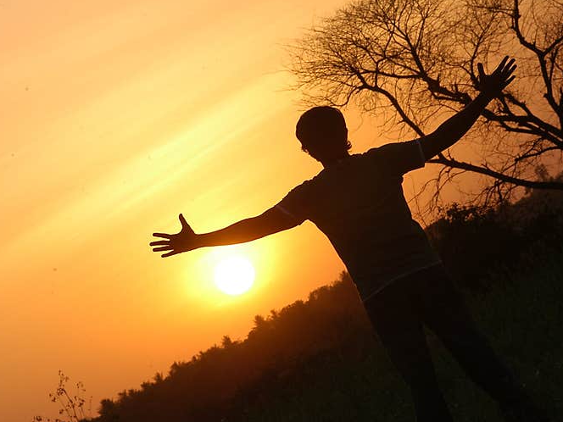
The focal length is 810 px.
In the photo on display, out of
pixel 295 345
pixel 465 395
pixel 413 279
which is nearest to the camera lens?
pixel 413 279

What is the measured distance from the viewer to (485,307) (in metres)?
15.1

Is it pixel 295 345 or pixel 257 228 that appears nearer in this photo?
pixel 257 228

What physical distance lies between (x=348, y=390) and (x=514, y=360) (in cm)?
357

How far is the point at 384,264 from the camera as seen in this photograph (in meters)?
4.23

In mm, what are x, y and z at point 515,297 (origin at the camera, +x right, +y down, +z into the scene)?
(4209, 1551, 14529)

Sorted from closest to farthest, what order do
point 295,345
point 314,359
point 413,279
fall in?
point 413,279 < point 314,359 < point 295,345

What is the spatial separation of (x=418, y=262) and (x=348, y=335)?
1785cm

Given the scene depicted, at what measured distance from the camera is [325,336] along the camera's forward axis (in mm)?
24230

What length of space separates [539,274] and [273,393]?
249 inches

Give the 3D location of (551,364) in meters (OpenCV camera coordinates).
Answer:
(2.73, 1.55, 8.12)

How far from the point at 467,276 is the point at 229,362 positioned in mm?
10139

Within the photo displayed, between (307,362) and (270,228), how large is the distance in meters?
15.8

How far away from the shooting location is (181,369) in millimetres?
31169

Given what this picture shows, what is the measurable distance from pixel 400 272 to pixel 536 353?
5764 mm

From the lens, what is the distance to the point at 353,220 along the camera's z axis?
14.1 feet

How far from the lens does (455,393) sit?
8648 mm

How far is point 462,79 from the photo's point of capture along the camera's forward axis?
2082 cm

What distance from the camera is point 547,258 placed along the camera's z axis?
19344mm

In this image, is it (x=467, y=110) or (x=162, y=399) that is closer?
(x=467, y=110)

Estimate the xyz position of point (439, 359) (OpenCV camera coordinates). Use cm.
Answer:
(226, 212, 1153)

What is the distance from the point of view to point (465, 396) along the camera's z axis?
8.27m
